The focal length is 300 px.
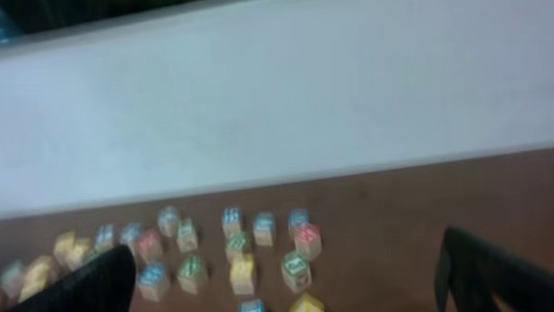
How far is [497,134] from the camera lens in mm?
616

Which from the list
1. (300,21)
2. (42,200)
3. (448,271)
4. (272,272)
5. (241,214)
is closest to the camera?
(448,271)

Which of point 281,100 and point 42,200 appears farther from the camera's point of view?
point 42,200

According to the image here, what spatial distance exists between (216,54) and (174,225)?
0.329 metres

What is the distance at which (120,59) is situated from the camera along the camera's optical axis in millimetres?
581

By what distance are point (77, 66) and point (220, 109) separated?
0.952ft

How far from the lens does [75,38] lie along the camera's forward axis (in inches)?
22.47

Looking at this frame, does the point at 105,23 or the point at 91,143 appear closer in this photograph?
the point at 105,23

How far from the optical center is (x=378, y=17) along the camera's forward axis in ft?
1.747

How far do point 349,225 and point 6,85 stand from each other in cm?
73.0

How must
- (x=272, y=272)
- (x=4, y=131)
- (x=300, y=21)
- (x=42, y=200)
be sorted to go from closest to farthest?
(x=272, y=272) < (x=300, y=21) < (x=4, y=131) < (x=42, y=200)

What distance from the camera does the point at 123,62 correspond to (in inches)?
22.92

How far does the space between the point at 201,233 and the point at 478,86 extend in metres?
0.596

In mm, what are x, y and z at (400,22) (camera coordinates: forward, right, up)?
(535, 220, 238)

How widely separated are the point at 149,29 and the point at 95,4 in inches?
7.67

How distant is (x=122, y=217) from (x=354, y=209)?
485mm

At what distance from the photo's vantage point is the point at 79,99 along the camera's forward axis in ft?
2.028

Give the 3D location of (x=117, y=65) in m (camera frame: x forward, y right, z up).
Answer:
(0.585, -0.310, 0.177)

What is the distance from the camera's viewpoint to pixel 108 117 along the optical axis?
632mm

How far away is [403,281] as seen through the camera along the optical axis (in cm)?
40.1

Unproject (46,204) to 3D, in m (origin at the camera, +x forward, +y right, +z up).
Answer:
(0.735, -0.560, -0.118)

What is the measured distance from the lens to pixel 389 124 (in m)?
0.615

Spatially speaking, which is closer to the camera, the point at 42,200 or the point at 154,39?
the point at 154,39
